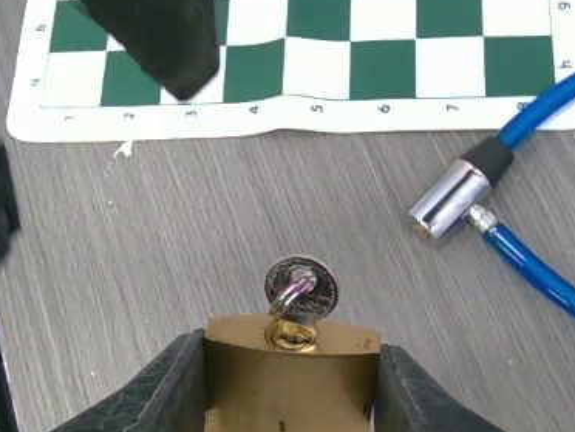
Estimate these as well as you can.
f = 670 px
Input: I'd like the distance from the camera to the spot at pixel (x=571, y=344). I need it in inches. Round it. Return JSON.
Output: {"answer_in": 13}
Input: Distance of the spot at pixel (x=540, y=61) relative to the spot at pixel (x=221, y=259)? I need it in inches. Round it. Return JSON.
Output: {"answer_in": 8}
Input: How far off is the spot at pixel (x=470, y=355) from whoever took this picture? I need it in inches. Round it. Return JSON.
Output: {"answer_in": 13}
Input: i need the depth for the spot at pixel (x=164, y=31)
I need it in inches. Round it. Return JSON.
Output: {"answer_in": 6}
Input: Estimate the camera's range to the spot at pixel (x=221, y=259). I need it in inches. Round it. Return JSON.
Output: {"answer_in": 14}
Input: closer one? the spot at pixel (x=540, y=347) / the spot at pixel (x=540, y=61)
Return JSON.
Output: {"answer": "spot at pixel (x=540, y=347)"}
Input: Compute the depth of the spot at pixel (x=330, y=223) in camera coordinates. I need it in inches. Round it. Return JSON.
Output: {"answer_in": 14}
